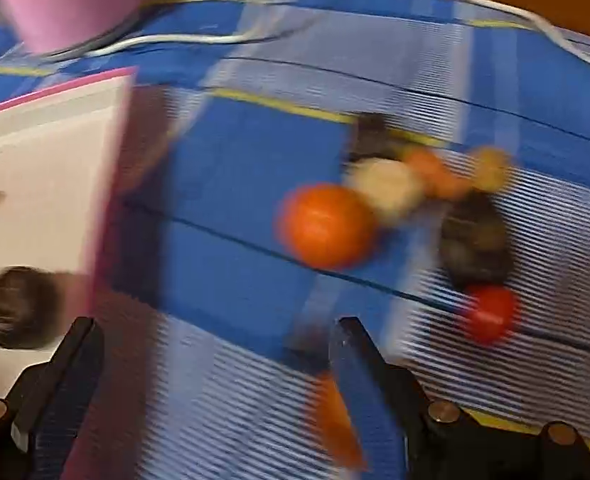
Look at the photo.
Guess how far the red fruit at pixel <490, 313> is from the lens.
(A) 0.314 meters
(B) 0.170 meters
(B) 0.170 meters
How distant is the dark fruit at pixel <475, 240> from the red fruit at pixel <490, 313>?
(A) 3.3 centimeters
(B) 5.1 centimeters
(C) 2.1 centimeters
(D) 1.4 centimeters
(A) 3.3 centimeters
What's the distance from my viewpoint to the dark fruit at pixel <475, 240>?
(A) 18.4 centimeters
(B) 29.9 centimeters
(A) 18.4 centimeters
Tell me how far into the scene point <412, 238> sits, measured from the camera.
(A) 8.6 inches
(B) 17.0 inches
(A) 8.6 inches
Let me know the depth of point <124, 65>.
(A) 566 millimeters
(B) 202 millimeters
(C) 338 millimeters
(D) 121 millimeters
(C) 338 millimeters
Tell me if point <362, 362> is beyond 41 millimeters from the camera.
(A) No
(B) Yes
(B) Yes
